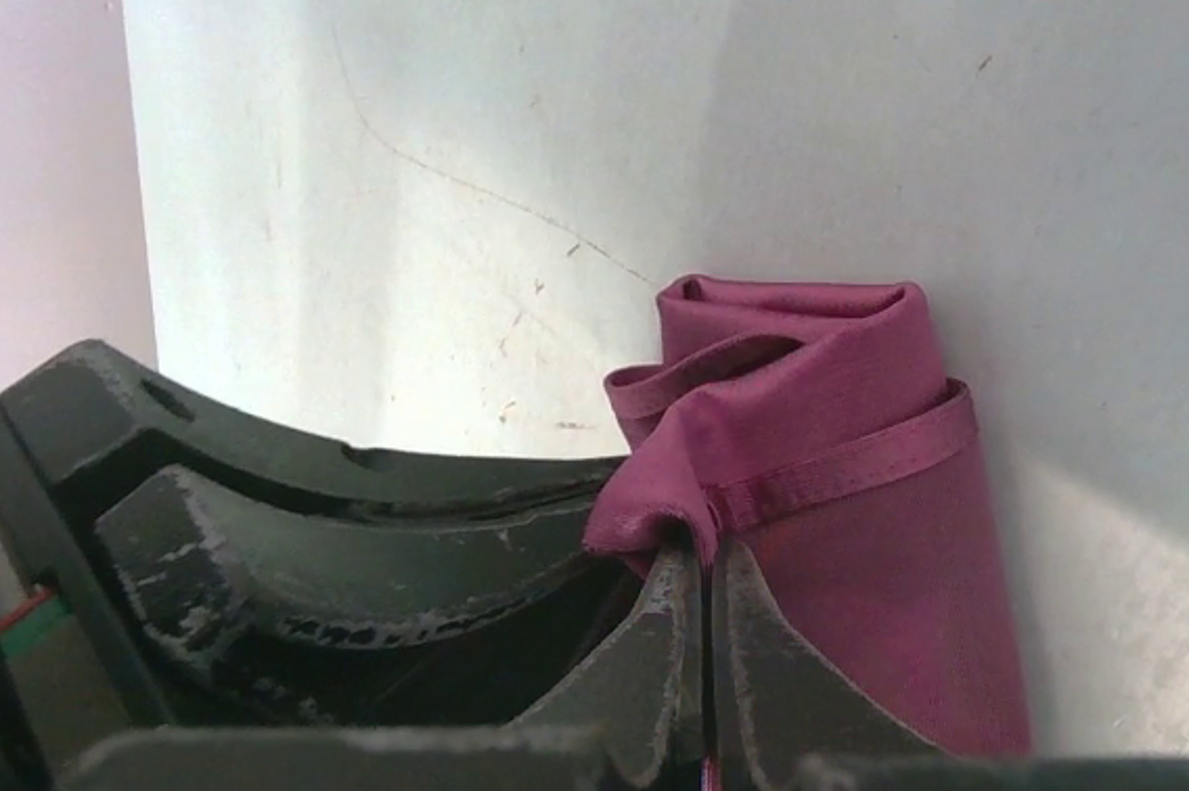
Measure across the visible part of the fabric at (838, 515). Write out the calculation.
Real span ≈ 6.7 cm
Edges: (596, 508), (993, 520)
Apparent span = √((993 − 596)² + (520 − 508)²) = 397 px
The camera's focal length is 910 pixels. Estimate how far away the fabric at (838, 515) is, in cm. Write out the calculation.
Depth = focal length × real span ÷ apparent span = 910 × 6.7 ÷ 397 = 15.4 cm
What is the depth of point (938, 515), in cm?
14.5
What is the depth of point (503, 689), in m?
0.14
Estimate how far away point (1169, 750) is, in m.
0.15
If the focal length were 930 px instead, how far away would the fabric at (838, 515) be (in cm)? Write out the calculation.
Depth = focal length × real span ÷ apparent span = 930 × 6.7 ÷ 397 = 15.7 cm
